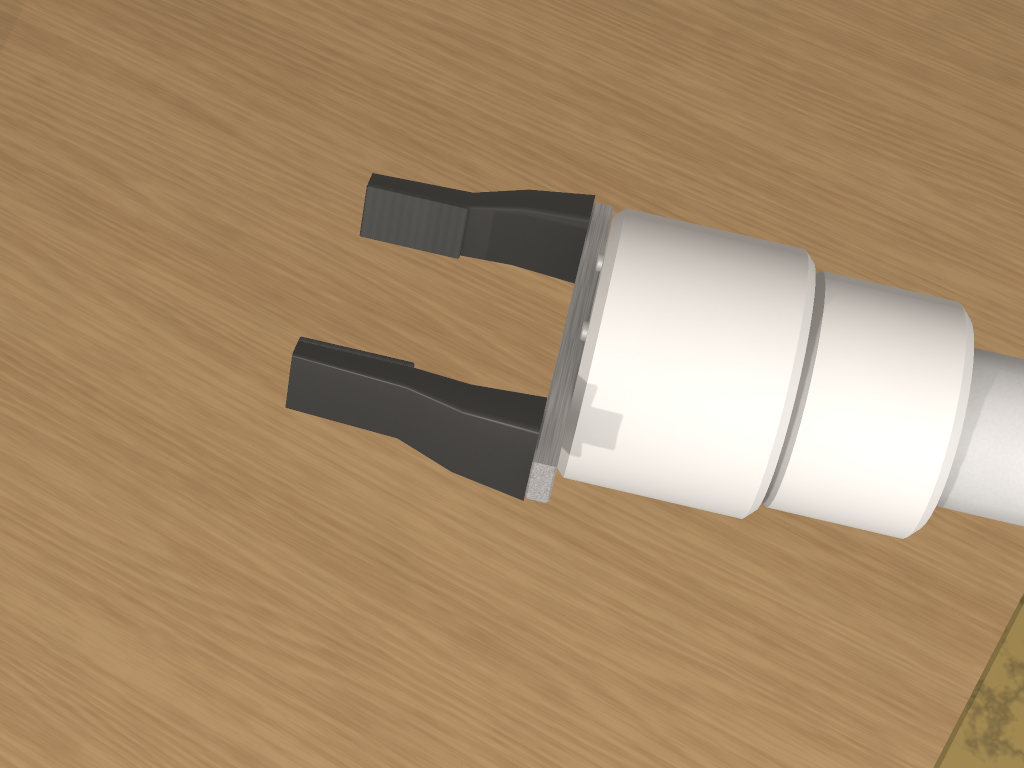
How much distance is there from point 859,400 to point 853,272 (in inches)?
60.48

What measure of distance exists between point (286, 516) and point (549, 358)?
1.029 ft

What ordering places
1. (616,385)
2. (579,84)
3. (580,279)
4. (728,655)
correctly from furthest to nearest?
1. (579,84)
2. (728,655)
3. (580,279)
4. (616,385)

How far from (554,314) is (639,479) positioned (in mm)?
1452

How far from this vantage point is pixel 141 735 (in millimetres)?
1649

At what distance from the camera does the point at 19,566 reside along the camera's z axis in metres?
1.744

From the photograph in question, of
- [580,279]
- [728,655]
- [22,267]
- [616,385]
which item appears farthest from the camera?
[22,267]

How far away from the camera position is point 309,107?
209.5 cm

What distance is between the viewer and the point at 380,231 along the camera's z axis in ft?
1.764

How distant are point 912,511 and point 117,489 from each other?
1.402 meters

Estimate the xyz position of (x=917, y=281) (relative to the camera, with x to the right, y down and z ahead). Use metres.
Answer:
(0.421, -0.106, 1.971)

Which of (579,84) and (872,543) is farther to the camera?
(579,84)

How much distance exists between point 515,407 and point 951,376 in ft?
0.359

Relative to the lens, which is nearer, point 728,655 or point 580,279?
point 580,279

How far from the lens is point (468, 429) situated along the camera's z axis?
0.455 metres

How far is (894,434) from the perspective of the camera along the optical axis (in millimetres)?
469

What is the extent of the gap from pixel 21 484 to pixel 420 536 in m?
0.382

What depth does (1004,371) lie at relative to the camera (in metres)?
0.485

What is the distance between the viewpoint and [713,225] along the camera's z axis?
2009 mm

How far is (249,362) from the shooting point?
188.8 centimetres

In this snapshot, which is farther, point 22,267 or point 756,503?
point 22,267

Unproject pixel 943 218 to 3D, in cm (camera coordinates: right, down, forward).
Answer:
(46.0, -17.6, 202.3)

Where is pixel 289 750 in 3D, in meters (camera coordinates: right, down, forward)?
(-0.193, 0.318, 1.644)
